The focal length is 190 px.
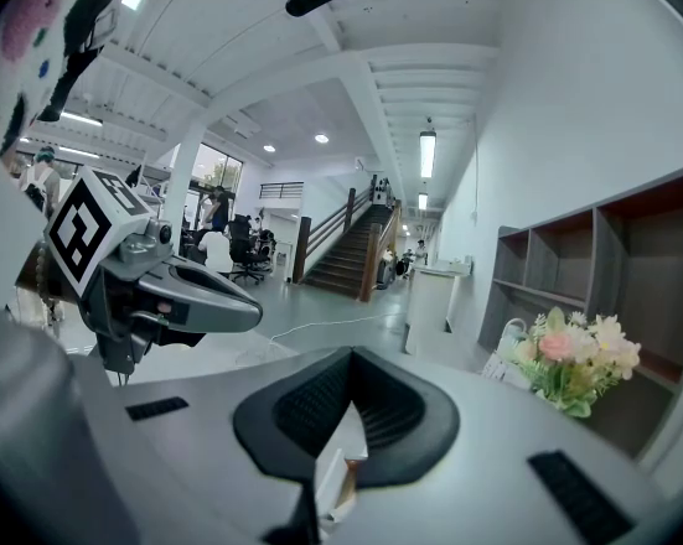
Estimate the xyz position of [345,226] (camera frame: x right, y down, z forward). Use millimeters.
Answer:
(78, -1018, 3998)

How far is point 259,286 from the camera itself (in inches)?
114.33

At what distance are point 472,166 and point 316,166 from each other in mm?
3418

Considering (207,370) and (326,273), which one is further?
(326,273)

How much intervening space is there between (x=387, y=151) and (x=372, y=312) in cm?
244.5

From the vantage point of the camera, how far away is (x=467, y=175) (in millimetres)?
1891

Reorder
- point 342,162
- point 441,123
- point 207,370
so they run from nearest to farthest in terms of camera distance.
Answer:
point 207,370, point 441,123, point 342,162

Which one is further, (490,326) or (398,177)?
(398,177)

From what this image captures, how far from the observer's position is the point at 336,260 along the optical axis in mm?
3753

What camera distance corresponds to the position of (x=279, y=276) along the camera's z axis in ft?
12.52

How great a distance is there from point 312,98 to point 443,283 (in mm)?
2975

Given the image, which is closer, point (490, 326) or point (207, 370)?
point (490, 326)

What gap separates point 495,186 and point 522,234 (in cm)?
81.7

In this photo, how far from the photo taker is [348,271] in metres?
3.53

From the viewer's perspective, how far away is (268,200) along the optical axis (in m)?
4.39

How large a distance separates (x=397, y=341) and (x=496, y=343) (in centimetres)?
111.0

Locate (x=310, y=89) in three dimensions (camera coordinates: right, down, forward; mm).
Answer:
(-474, -2497, 1879)

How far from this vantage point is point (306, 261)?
3723 mm

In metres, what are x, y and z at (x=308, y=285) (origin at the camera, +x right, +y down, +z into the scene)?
(-0.644, 0.254, 3.586)

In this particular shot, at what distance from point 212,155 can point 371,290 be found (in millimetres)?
5226

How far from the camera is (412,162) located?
2970 mm

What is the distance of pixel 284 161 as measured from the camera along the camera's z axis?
13.745 feet

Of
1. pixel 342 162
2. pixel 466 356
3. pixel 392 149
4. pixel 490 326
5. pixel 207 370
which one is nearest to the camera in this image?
pixel 466 356
